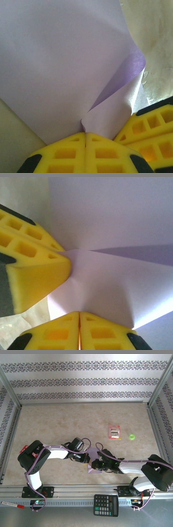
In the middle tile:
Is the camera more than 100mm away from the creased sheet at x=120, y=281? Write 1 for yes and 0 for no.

0

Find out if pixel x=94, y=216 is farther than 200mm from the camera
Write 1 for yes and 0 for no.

0

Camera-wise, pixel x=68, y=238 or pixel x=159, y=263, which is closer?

pixel x=159, y=263

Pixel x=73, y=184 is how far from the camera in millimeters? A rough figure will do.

84mm

